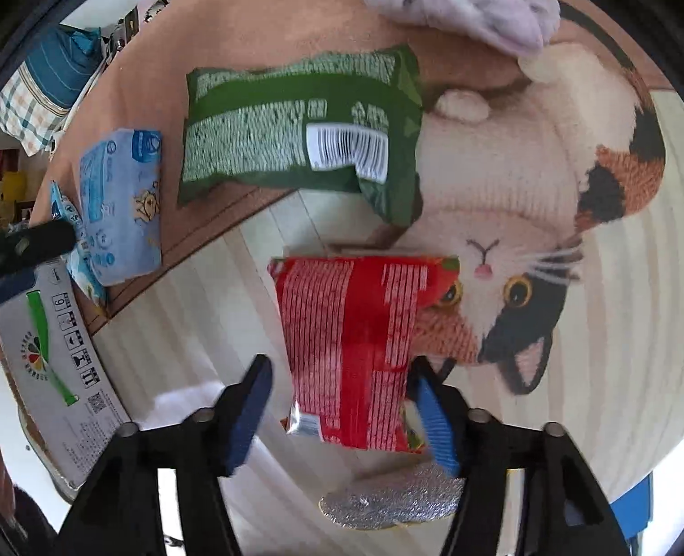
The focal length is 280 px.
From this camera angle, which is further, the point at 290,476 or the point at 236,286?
the point at 290,476

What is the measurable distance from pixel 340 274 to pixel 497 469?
0.09m

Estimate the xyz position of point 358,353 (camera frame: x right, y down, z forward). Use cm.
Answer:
(0.7, 3.2, 11.4)

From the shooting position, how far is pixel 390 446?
0.394 ft

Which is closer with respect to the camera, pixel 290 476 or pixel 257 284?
pixel 257 284

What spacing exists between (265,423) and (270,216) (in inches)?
5.85

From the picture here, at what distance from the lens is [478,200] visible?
0.12m

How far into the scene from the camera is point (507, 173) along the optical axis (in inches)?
4.66

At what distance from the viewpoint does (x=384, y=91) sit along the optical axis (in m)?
0.10

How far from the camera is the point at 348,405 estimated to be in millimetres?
120

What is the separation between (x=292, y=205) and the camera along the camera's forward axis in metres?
0.14

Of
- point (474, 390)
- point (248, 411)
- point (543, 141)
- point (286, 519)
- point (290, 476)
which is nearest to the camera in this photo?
point (248, 411)

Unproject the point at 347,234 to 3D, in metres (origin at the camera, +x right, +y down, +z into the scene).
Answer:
(0.003, -0.022, 0.141)

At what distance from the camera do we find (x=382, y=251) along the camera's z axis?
0.14m

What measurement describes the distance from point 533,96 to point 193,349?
279 millimetres

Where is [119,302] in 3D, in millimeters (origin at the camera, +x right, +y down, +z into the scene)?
(-198, 20, 187)

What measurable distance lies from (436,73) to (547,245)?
0.11 metres

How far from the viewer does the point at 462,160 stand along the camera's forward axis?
12.2 centimetres

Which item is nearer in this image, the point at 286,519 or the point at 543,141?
the point at 543,141

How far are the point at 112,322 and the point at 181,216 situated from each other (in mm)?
148

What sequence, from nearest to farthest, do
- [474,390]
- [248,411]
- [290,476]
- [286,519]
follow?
1. [248,411]
2. [474,390]
3. [290,476]
4. [286,519]

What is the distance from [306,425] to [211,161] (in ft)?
0.47

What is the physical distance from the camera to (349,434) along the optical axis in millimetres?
123
